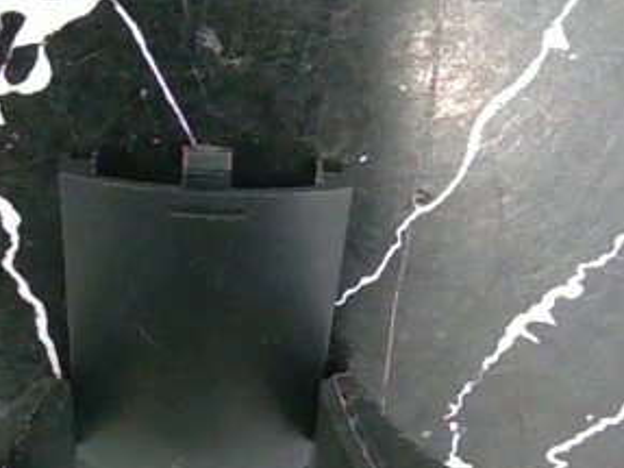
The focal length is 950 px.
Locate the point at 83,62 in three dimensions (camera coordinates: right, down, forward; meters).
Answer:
(-0.028, -0.021, 0.116)

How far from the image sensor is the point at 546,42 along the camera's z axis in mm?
119

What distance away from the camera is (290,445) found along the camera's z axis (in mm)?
148

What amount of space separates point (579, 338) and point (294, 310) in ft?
0.15

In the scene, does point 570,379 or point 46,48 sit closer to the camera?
point 46,48

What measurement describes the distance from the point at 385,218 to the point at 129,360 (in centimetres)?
4.2

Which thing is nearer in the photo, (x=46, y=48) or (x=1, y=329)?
(x=46, y=48)

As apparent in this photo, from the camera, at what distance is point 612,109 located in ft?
0.41

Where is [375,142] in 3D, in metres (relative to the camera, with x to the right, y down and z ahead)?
(0.008, -0.012, 0.125)

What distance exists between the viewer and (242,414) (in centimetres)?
14.2

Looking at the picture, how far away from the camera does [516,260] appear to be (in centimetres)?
13.8

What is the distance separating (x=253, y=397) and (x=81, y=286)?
3.1 cm

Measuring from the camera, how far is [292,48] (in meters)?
0.12

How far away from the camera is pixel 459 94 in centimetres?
12.3

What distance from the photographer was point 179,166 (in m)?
0.12

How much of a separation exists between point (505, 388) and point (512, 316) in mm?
15

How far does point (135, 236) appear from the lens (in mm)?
125

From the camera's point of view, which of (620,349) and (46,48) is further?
(620,349)

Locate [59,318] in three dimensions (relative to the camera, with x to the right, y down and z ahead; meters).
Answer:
(-0.038, 0.013, 0.139)

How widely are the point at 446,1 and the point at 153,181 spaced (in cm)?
4.4

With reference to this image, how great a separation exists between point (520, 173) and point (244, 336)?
4.4 cm
